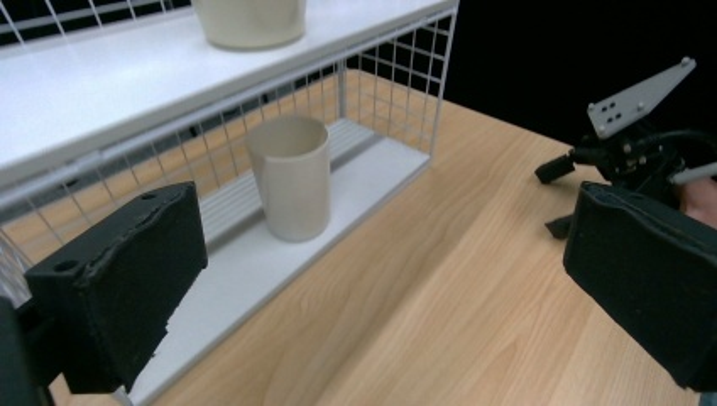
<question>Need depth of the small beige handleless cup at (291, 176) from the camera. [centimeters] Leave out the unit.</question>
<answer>30</answer>
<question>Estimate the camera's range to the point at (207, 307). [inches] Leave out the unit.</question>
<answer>12</answer>
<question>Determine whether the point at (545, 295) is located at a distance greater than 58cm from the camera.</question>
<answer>no</answer>
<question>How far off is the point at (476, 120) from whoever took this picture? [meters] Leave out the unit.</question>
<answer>0.57</answer>
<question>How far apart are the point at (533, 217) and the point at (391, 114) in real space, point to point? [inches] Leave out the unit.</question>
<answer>11</answer>
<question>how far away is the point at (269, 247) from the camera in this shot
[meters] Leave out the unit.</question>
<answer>0.36</answer>
